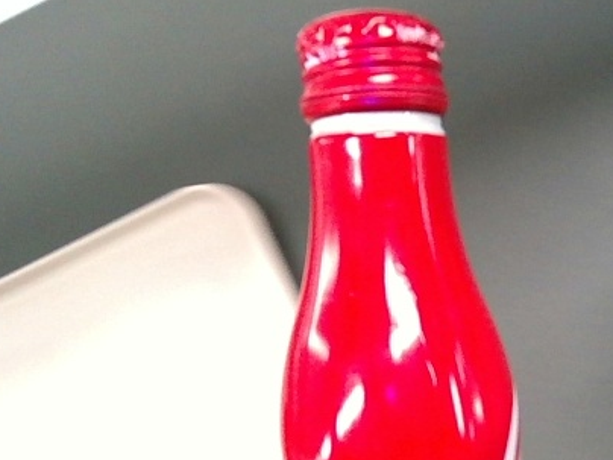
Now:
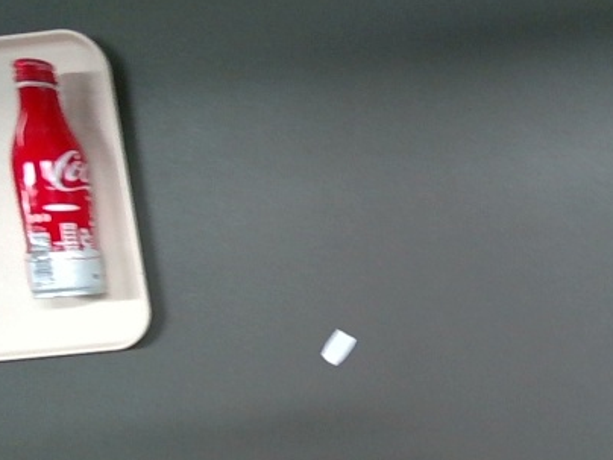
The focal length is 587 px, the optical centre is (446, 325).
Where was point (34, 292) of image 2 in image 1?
out of view
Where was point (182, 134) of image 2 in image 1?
hidden
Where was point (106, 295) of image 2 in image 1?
out of view
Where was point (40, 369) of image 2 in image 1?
out of view
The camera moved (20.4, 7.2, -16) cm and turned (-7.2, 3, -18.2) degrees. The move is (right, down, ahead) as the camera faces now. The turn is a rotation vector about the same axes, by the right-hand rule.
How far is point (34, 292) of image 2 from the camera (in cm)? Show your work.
Match in image 1: out of view, so can't triangulate
Depth ≈ 48.3 cm
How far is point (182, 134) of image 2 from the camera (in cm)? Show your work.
Match in image 1: hidden, so can't triangulate
Depth ≈ 50.2 cm
